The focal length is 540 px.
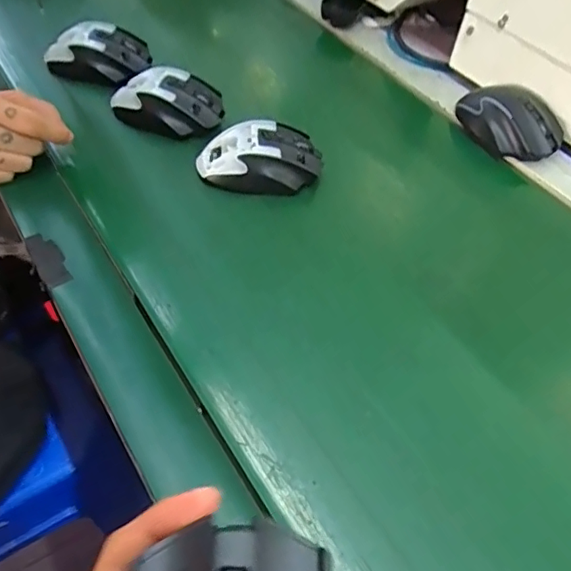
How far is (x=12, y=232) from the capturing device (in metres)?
0.732

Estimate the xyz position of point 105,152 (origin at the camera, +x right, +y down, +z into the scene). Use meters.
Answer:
(-0.195, -0.143, 0.586)

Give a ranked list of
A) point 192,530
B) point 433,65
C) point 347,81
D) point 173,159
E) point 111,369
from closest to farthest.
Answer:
point 192,530 → point 111,369 → point 173,159 → point 433,65 → point 347,81

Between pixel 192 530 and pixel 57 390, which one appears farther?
pixel 57 390

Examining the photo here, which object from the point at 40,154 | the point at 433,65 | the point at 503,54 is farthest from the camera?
the point at 433,65

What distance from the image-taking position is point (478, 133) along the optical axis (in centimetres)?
58.9

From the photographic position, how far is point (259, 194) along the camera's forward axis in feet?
1.697

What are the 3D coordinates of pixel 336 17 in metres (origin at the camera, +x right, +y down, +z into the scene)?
(0.068, -0.358, 0.741)

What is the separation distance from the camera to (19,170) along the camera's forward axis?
484mm

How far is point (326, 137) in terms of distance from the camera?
0.810m

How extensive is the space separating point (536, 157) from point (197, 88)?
13.99 inches

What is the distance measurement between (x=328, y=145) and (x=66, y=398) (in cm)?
50.2

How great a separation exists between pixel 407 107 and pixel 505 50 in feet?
0.515

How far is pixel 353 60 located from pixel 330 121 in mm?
86

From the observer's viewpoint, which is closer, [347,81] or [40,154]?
[40,154]

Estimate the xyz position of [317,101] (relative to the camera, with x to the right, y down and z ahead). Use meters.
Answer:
(0.046, -0.268, 0.801)

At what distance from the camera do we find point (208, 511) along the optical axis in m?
0.156

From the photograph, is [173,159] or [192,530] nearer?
[192,530]

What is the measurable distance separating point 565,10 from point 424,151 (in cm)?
23.4

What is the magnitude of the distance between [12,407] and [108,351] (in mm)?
204

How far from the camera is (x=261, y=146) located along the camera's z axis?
1.642 ft

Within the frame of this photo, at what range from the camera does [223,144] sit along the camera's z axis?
1.701ft

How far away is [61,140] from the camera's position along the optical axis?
0.489 m
